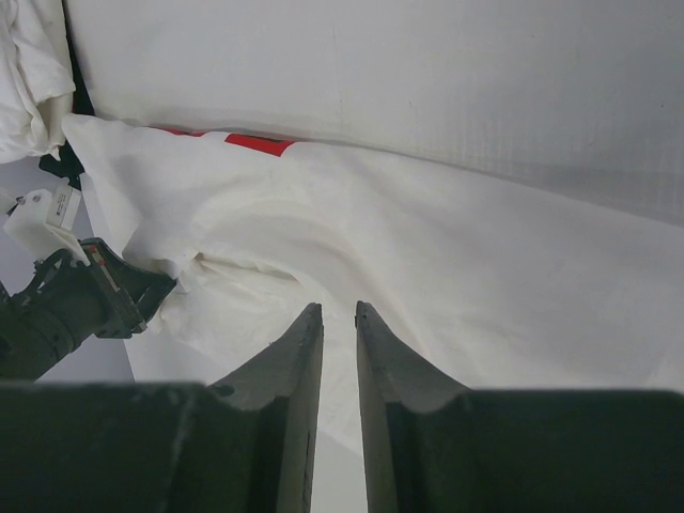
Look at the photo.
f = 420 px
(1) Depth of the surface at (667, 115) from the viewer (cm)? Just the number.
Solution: 14.5
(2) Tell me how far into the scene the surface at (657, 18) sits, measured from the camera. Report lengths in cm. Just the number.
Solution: 14.0
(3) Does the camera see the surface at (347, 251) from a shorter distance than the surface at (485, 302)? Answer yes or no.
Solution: No
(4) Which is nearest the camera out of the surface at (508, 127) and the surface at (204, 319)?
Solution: surface at (508, 127)
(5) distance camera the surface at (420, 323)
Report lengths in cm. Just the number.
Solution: 23.5
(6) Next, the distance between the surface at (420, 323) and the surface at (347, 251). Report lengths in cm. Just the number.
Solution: 6.3
